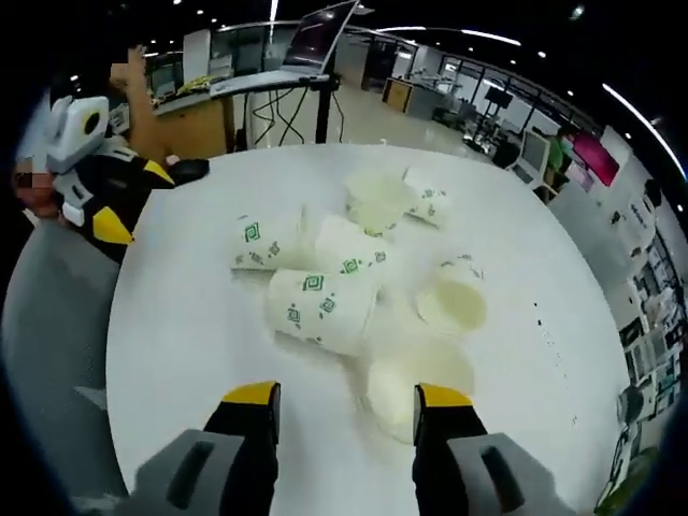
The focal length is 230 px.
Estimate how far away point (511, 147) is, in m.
2.494
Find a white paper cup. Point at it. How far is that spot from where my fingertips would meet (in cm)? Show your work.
Where the fingertips would meet: at (363, 368), depth: about 12.8 cm
White paper cup: at (266, 242), depth: about 19.7 cm
Forward = object depth - fingertip depth = 19.7 - 12.8 = 6.9 cm
Right of the fingertips: about -8.3 cm
Down from the fingertips: about -8.6 cm
Straight-line distance = sqrt(forward^2 + right^2 + down^2) = sqrt(6.9^2 + (-8.3)^2 + (-8.6)^2) = 13.8 cm
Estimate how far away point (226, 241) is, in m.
0.255
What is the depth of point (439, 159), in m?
0.528
